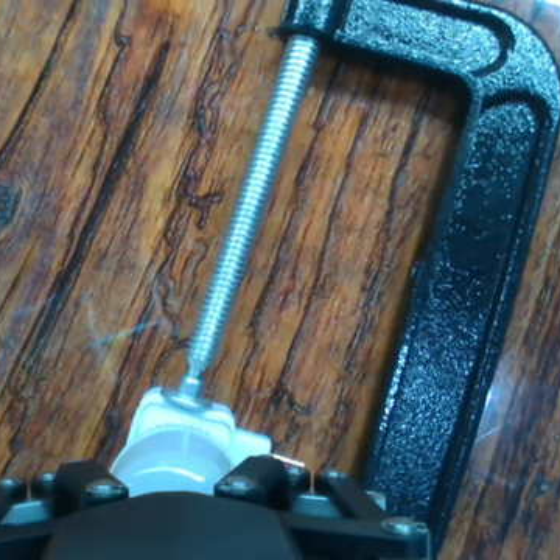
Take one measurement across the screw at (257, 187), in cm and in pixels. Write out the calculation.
Real size ≈ 17.2 cm
Edges: (189, 397), (306, 38)
Size in pixels = sqrt((306 - 189)^2 + (397 - 38)^2) = 378 px
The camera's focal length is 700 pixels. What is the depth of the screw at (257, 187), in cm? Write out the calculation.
Distance from the camera = focal length * real size / size in pixels = 700 * 17.2 / 378 = 31.9 cm
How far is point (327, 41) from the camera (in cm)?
32.1
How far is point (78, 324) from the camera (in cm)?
34.3
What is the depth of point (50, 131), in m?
0.345
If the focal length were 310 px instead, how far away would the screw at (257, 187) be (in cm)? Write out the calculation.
Distance from the camera = focal length * real size / size in pixels = 310 * 17.2 / 378 = 14.1 cm
